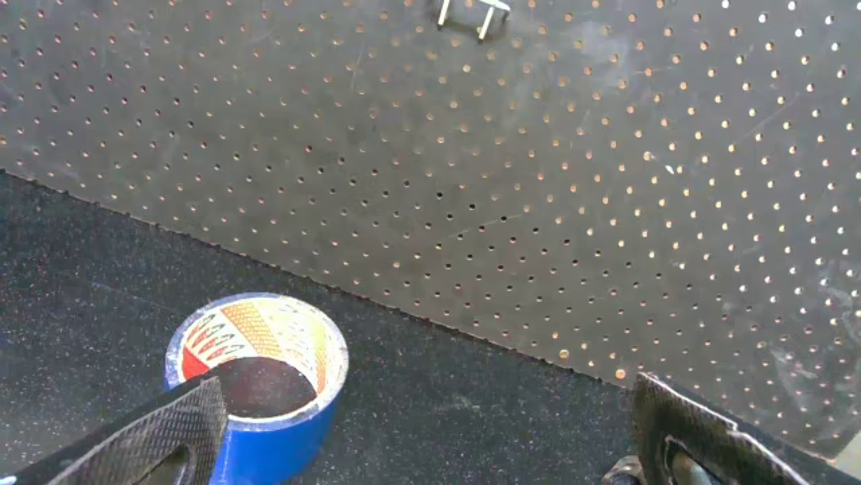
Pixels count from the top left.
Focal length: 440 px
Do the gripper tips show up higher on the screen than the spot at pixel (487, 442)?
Yes.

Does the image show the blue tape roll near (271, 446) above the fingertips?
No.

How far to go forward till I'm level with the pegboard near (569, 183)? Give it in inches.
Still 9.0 inches.

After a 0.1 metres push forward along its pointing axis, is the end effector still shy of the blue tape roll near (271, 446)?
No.

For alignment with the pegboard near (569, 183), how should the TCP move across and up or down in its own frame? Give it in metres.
It's 0.097 metres right and 0.036 metres down.

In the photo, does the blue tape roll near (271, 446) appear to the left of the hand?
Yes.

